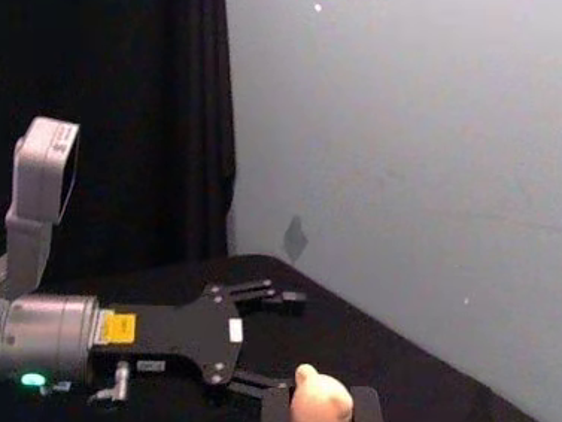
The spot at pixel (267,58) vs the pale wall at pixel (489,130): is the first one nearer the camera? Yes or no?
no
